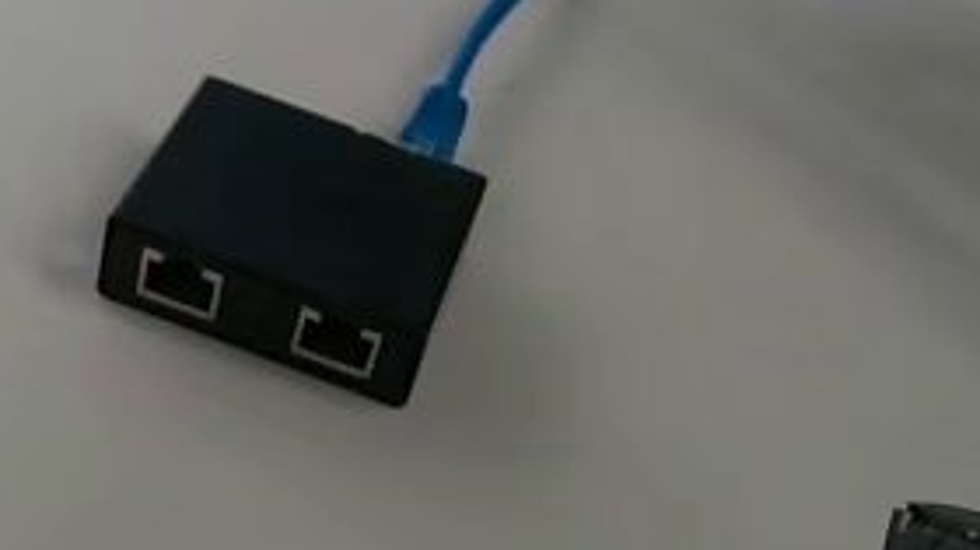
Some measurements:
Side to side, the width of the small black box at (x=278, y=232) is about 49 millimetres.
